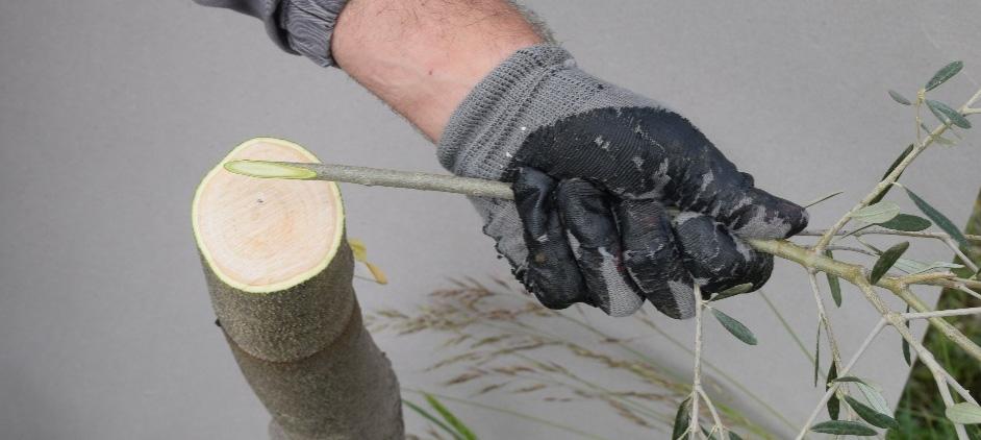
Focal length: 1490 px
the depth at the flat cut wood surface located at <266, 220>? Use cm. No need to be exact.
I'd say 68 cm.
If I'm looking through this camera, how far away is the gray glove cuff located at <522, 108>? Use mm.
Depth: 708 mm.
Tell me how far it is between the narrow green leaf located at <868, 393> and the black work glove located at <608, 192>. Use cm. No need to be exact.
Estimated: 16 cm.
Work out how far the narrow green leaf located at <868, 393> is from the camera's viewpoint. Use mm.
It's 636 mm away.
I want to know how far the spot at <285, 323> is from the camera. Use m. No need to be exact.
About 0.68 m.
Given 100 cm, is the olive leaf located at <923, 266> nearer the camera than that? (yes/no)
yes
